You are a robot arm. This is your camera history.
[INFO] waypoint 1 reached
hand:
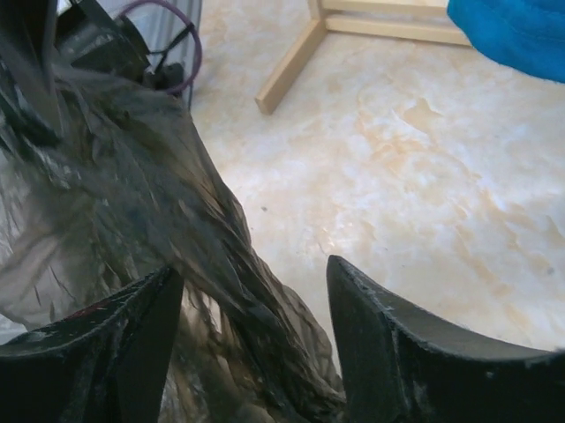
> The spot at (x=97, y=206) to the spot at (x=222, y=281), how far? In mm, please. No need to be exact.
50 millimetres.
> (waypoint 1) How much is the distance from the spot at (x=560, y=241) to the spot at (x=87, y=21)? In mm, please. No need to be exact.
412 millimetres.
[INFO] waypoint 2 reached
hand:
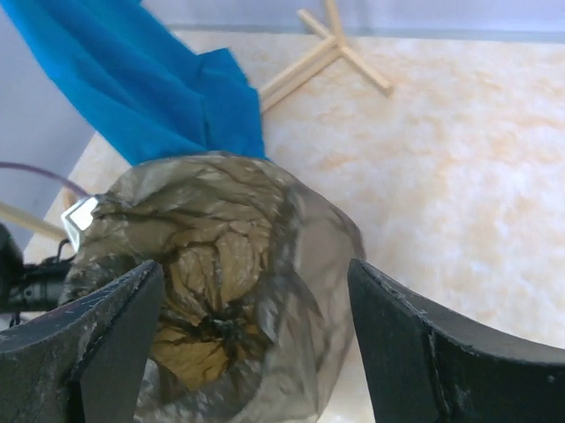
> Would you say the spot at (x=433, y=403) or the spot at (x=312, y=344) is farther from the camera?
The spot at (x=312, y=344).
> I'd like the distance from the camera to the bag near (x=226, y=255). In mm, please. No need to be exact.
278 millimetres.
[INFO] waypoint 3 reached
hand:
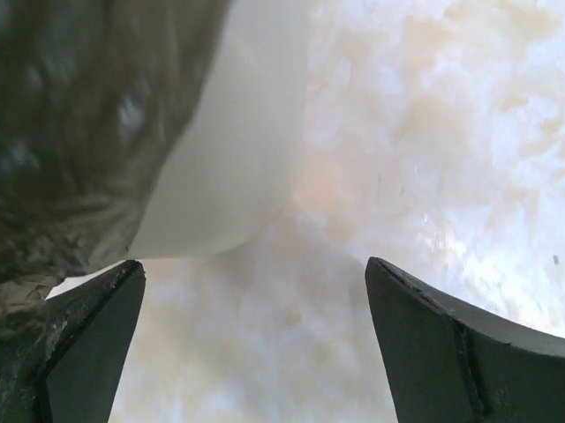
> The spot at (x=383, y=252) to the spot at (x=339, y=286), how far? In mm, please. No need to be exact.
26 millimetres.
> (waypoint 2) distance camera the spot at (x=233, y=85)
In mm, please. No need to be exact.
619 millimetres.
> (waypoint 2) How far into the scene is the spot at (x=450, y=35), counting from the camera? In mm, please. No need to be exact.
613 millimetres.
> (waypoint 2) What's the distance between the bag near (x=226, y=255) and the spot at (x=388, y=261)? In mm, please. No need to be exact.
291 millimetres.
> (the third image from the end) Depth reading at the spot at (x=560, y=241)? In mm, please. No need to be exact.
269 millimetres.
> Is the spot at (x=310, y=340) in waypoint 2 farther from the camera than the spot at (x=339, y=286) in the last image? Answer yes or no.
Yes.
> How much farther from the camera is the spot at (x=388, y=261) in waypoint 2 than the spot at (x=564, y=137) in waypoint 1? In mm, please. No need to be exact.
201 millimetres.
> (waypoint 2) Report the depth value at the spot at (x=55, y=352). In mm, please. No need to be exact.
69 millimetres.
